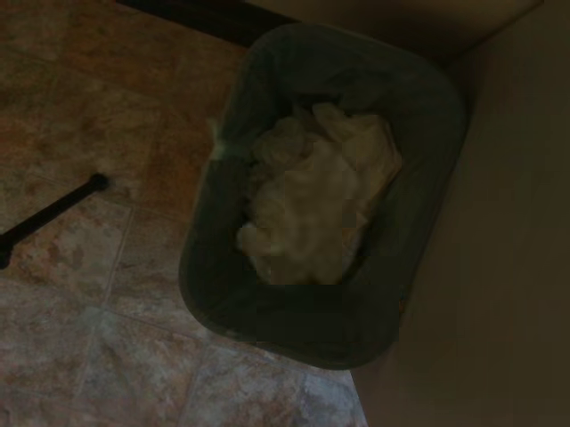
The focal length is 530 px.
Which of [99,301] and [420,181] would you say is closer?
[420,181]

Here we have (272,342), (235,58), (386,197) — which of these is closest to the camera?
(272,342)

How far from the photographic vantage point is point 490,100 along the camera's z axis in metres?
0.557

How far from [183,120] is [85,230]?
0.902 feet

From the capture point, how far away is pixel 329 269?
825mm

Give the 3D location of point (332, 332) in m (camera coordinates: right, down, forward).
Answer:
(0.051, 0.147, 0.682)

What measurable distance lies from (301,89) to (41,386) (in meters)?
0.766

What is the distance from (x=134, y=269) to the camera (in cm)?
100.6

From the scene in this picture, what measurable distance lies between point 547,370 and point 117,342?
85.0 centimetres

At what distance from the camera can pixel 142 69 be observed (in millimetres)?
979

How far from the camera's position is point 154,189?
39.19 inches

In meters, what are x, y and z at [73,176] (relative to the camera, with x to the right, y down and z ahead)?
(-0.405, -0.075, 0.994)

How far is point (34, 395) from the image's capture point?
1030 millimetres

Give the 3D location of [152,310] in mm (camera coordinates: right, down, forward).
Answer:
(-264, 178, 1013)

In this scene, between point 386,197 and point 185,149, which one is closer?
point 386,197

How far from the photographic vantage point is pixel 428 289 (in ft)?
1.869

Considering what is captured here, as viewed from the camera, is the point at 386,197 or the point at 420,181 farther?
the point at 386,197

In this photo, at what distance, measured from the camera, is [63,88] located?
98.0cm

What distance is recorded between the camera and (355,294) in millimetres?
747

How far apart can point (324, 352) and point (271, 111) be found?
33.0cm

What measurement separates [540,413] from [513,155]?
0.228 metres

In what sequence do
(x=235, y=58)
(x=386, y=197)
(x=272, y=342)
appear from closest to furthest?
(x=272, y=342) → (x=386, y=197) → (x=235, y=58)
